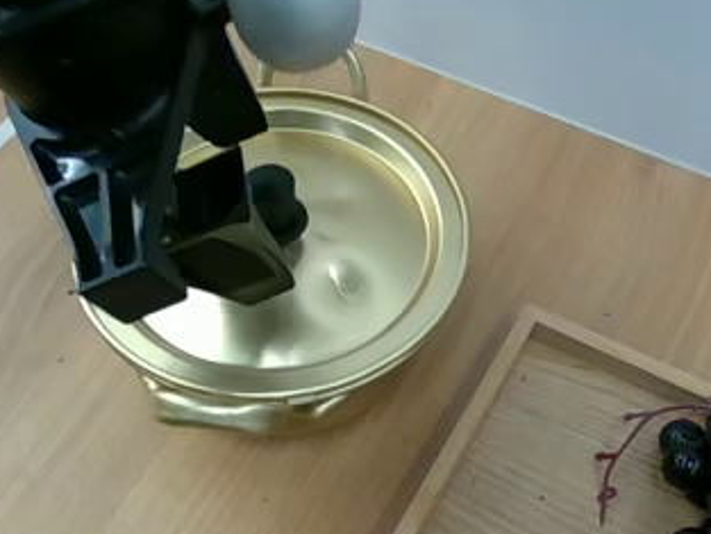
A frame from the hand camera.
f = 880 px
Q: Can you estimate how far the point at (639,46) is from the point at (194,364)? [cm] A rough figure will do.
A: 29 centimetres
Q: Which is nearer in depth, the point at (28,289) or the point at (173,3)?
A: the point at (173,3)
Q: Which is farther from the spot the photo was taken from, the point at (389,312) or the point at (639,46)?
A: the point at (639,46)
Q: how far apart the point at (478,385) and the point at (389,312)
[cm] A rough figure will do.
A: 8 centimetres
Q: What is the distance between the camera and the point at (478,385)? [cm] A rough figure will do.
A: 42 centimetres
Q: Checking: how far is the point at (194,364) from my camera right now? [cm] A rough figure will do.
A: 34 centimetres
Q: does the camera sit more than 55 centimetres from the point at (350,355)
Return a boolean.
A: false
